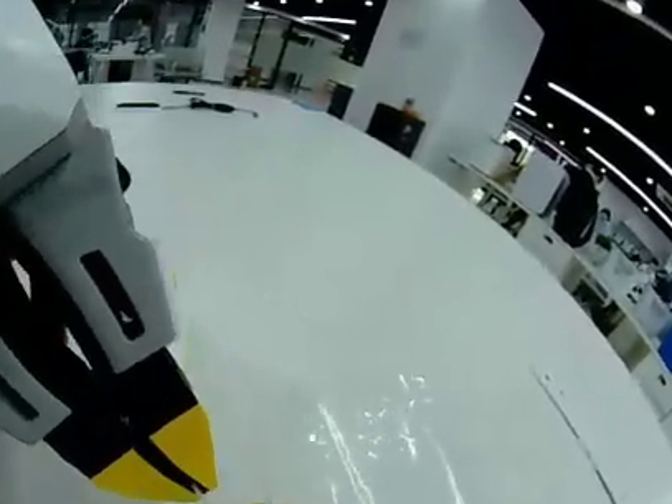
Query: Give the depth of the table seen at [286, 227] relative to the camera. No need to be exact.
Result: Somewhere near 0.4 meters.
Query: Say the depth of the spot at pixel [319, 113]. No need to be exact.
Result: Roughly 1.5 meters from the viewpoint.
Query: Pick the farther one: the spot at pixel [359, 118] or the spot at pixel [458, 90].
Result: the spot at pixel [359, 118]
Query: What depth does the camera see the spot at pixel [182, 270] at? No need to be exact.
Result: Looks like 0.3 meters.
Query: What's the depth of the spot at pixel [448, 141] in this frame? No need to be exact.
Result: 2.5 meters or so.
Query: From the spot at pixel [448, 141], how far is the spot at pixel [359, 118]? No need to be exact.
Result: Roughly 0.8 meters in a straight line.
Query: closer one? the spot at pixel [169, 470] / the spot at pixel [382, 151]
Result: Should be the spot at pixel [169, 470].
